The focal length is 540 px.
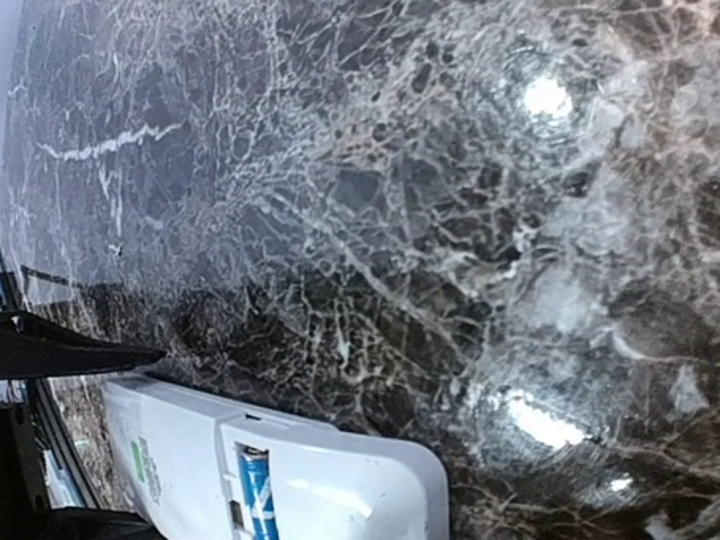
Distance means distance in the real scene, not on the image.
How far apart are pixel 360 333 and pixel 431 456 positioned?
3.0 centimetres

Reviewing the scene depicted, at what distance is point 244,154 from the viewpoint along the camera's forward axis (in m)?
0.140

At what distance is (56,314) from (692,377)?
369 millimetres

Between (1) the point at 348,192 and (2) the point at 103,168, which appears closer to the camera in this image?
(1) the point at 348,192

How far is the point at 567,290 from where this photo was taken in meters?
0.078

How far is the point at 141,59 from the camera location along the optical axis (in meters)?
0.196

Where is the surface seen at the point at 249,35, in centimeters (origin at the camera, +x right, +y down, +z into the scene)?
(-3.1, -6.4, 13.7)

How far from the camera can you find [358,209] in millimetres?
110

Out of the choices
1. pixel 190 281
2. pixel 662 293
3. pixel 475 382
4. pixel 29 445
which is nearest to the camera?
pixel 662 293

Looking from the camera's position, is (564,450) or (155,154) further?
(155,154)

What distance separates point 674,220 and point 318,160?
0.076m

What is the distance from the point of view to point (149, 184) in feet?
0.622

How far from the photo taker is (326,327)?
11.9 centimetres

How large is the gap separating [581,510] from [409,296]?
0.162ft

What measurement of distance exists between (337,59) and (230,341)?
0.272 feet

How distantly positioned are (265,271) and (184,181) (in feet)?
0.176

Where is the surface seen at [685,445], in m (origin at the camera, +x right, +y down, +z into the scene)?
(0.046, 0.025, 0.064)

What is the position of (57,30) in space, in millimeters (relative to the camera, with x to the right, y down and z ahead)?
(-219, -171, 324)

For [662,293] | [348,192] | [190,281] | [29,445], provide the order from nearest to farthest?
1. [662,293]
2. [348,192]
3. [190,281]
4. [29,445]

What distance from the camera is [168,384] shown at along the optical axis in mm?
188

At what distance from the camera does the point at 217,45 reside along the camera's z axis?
150 millimetres

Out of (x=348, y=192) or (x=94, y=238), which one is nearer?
(x=348, y=192)

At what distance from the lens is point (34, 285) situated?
39.3 cm
